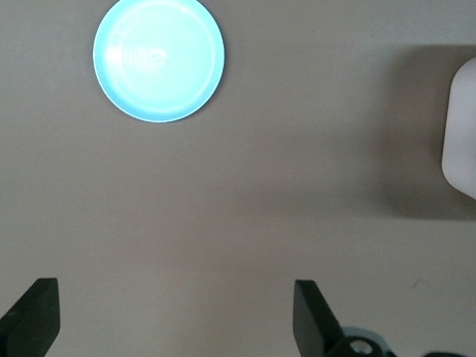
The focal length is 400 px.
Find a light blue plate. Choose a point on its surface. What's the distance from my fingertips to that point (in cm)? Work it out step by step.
Where the fingertips would meet: at (176, 302), depth: about 16.4 cm
Light blue plate: at (158, 51), depth: about 57.2 cm
Forward = object depth - fingertip depth = 57.2 - 16.4 = 40.8 cm
Right of the fingertips: about -5.1 cm
Down from the fingertips: about -20.5 cm
Straight-line distance = sqrt(forward^2 + right^2 + down^2) = sqrt(40.8^2 + (-5.1)^2 + (-20.5)^2) = 45.9 cm
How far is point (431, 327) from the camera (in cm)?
63.4
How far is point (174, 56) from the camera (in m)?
0.57
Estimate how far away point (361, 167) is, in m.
0.60
